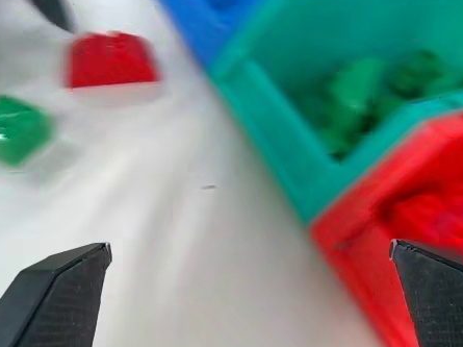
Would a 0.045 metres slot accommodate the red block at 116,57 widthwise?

Yes.

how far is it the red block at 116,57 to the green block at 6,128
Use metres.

0.09

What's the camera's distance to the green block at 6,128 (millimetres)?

218

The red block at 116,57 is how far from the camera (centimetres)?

27

